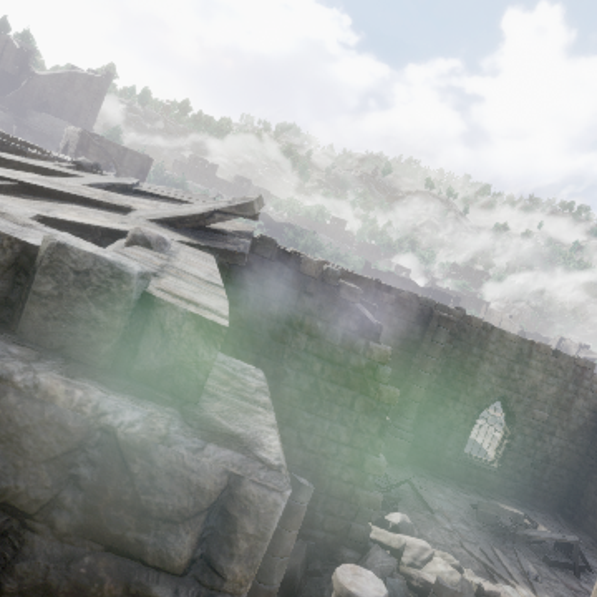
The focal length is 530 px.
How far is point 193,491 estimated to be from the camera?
67.8 inches

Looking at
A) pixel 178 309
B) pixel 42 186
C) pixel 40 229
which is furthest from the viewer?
pixel 42 186

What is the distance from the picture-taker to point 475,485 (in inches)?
948

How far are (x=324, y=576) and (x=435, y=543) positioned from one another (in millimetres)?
5898

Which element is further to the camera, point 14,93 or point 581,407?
point 14,93

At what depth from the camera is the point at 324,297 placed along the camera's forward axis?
1217 cm

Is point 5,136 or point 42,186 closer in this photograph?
point 42,186

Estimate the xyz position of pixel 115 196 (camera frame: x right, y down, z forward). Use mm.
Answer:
(-2667, -1519, 7819)

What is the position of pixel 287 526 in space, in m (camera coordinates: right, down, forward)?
(-0.15, 3.90, 9.64)

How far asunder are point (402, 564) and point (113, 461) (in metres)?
13.7

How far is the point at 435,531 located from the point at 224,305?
17.8 meters

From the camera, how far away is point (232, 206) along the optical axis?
6.57m

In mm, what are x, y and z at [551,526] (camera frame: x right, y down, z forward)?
(10596, 9407, 22617)

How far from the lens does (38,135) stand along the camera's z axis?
235 feet

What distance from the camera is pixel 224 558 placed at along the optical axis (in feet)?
5.77

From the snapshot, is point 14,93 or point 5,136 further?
point 14,93

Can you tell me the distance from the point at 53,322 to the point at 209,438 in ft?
2.23

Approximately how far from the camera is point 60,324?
6.25ft

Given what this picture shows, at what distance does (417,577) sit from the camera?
42.6ft

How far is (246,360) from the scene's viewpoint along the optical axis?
1221 centimetres

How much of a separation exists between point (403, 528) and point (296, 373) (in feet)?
20.3

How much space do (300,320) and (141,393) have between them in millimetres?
10342

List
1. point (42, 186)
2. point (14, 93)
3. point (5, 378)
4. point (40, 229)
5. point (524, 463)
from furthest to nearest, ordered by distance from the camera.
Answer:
1. point (14, 93)
2. point (524, 463)
3. point (42, 186)
4. point (40, 229)
5. point (5, 378)
